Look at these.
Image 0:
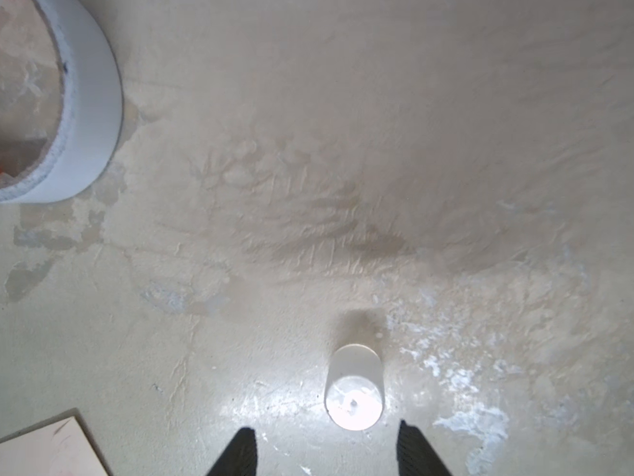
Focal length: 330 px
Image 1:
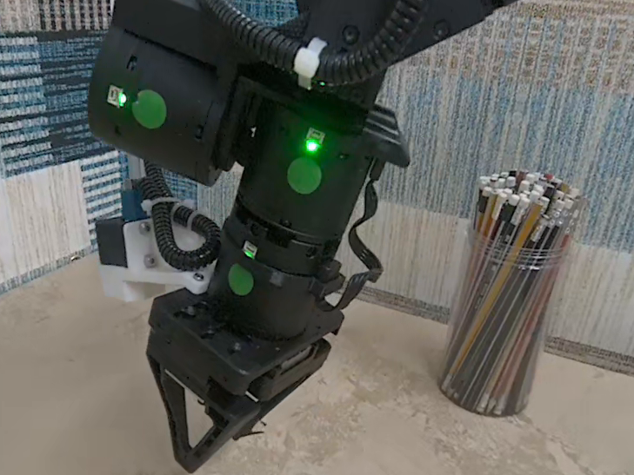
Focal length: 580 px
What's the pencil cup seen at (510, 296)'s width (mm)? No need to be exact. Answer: 73 mm
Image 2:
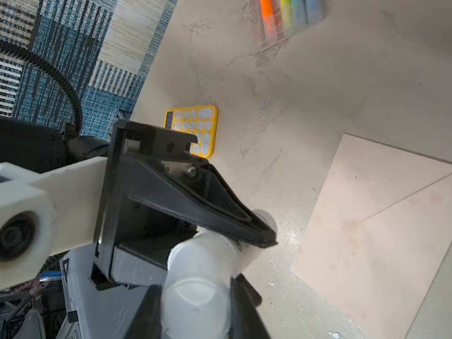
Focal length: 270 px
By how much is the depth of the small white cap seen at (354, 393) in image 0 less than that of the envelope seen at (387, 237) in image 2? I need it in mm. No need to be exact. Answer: 119 mm
